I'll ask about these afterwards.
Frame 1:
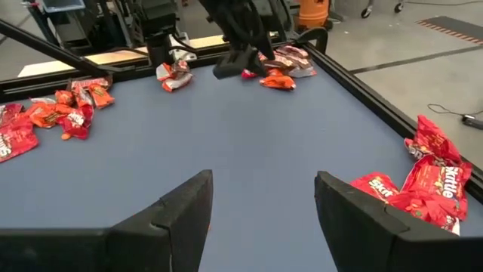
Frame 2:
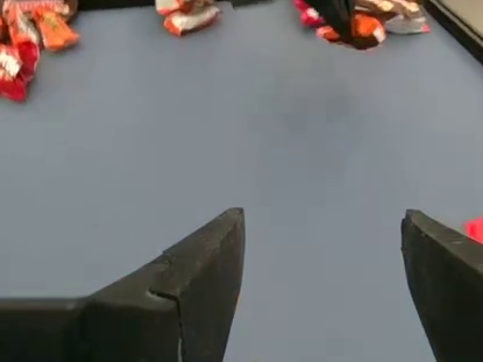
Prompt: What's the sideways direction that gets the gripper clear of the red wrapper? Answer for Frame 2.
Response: right

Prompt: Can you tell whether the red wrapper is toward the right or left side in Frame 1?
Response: right

